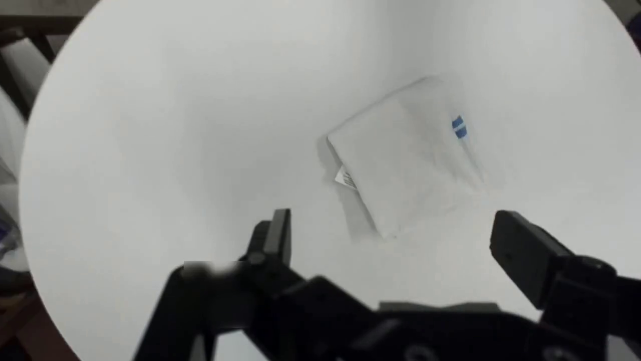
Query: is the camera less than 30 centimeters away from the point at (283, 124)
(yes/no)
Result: No.
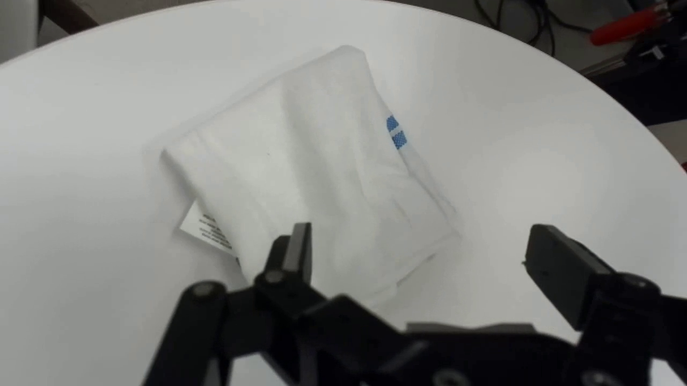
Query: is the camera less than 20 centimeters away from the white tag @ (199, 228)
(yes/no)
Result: No.
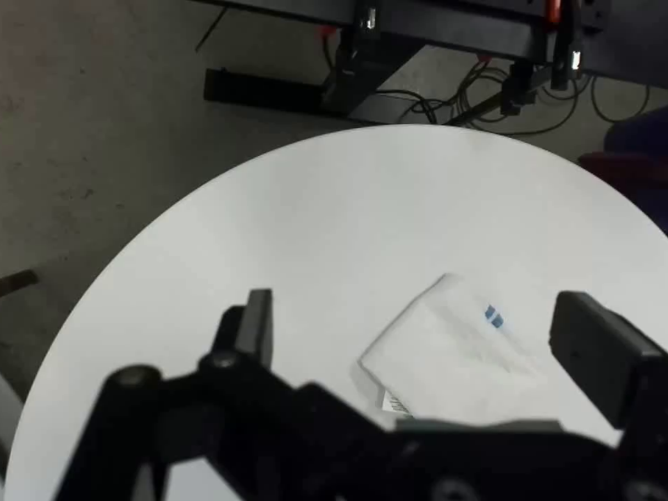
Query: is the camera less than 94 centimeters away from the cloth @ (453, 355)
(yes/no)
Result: Yes.
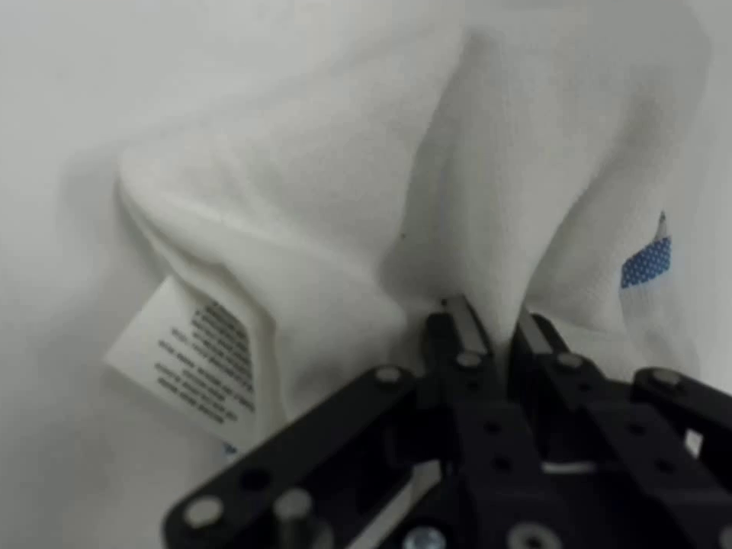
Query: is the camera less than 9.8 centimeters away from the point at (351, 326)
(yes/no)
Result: No.
